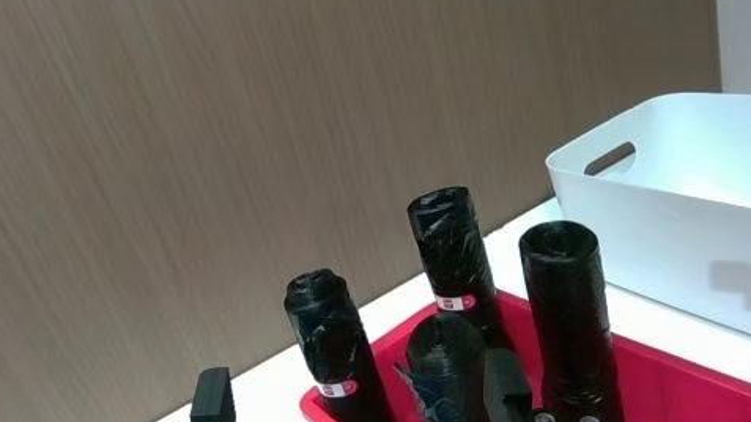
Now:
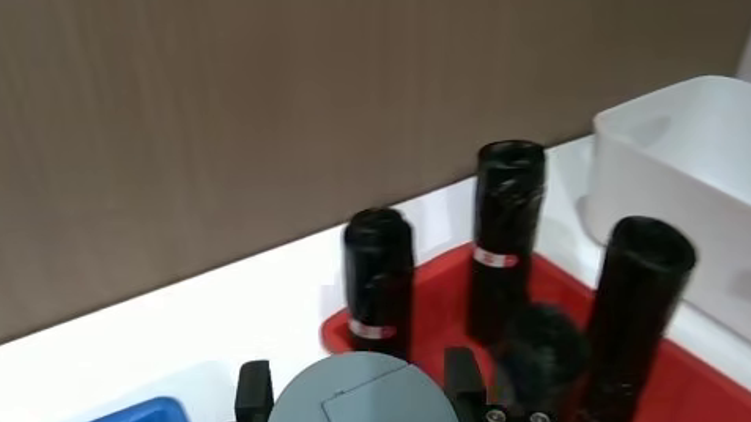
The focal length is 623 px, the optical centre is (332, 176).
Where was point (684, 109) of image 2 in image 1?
[646, 132]
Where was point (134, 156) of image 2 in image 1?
[129, 286]
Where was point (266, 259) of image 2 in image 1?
[277, 362]
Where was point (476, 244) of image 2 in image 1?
[435, 294]
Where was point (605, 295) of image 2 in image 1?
[537, 304]
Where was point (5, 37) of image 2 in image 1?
[0, 204]
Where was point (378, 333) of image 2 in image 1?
[341, 389]
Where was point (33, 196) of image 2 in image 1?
[45, 337]
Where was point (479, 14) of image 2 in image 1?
[421, 97]
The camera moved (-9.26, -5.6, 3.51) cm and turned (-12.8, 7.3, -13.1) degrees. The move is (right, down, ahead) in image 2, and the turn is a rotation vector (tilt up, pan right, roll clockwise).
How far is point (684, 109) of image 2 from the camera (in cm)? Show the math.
Match in image 1: (646, 132)
Lens distortion: small
Corrected for the turn = (646, 132) rotated by (12.8, -7.3, 13.1) degrees = (577, 58)
Shift in x = 577 - 684 = -107 px
Pixels from centre = 577 - 332 = 245 px
Depth = (focal length · move right - pixels from centre · move ahead) / shift = (623 · (-9.26) - 245 · 3.51) / (-107) = (-5768.98 - 859.95) / (-107) = -6628.93 / (-107) = 62.0 cm
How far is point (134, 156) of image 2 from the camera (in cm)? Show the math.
Match in image 1: (129, 286)
Lens distortion: small
Corrected for the turn = (129, 286) rotated by (12.8, -7.3, 13.1) degrees = (34, 88)
Shift in x = 34 - 134 = -100 px
Pixels from centre = 34 - 332 = -298 px
Depth = (focal length · move right - pixels from centre · move ahead) / shift = (623 · (-9.26) - (-298) · 3.51) / (-100) = (-5768.98 - (-1045.98)) / (-100) = -4723 / (-100) = 47.2 cm
